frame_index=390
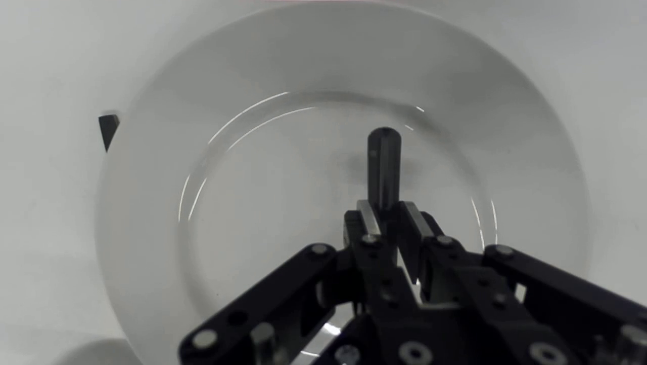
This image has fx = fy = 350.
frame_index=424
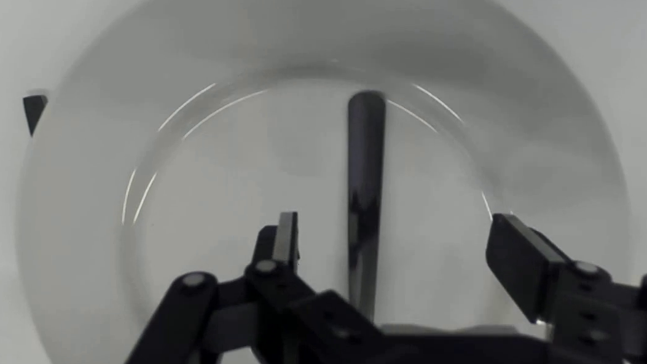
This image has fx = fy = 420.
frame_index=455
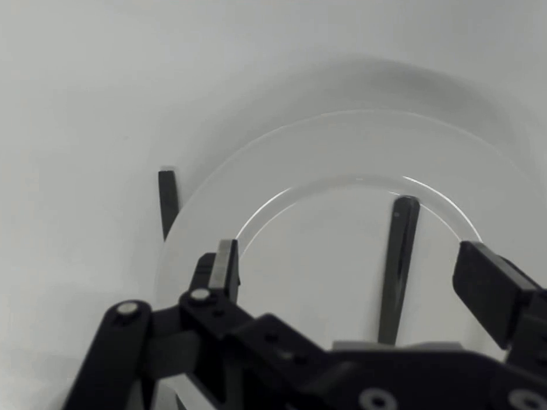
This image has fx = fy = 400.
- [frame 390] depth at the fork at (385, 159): 164 mm
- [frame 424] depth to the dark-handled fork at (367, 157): 189 mm
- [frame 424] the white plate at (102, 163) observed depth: 187 mm
